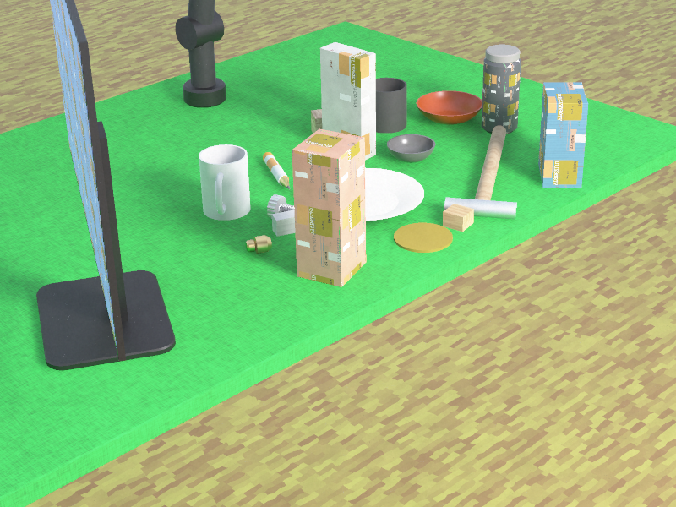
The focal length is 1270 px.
Question: Tell me the distance from the viewpoint to the jar located at 501,88. (Unit: feet) Use a full sentence.
Answer: From the viewpoint of this photo, the jar located at 501,88 is 7.3 feet away.

Question: Report the depth value at the mug located at 390,105. (Unit: feet) Use a full sentence.
Answer: The mug located at 390,105 has a depth from the camera of 7.4 feet.

Question: Is the hammer located at 487,184 in excess of 3 feet from the lens? True or false?
Answer: True

Question: Estimate the distance from the camera to the point at 300,204. (Unit: feet) Use a full sentence.
Answer: From the viewpoint of this photo, the point at 300,204 is 5.8 feet away.

Question: What's the camera depth reading for the marker located at 276,170? (Unit: feet) Use a full sentence.
Answer: Along the camera's viewing axis, the marker located at 276,170 is 6.9 feet out.

Question: distance from the hammer located at 487,184 to the marker located at 276,170? (Unit: feet) Use a full sentence.
Answer: The actual distance between the hammer located at 487,184 and the marker located at 276,170 is close to 1.2 feet.

Question: How much more remote from the camera is the point at 471,106 than the point at 242,188? (Unit: feet) Use a full sentence.
Answer: Along the optical axis, the point at 471,106 is offset behind the point at 242,188 by 1.2 feet.

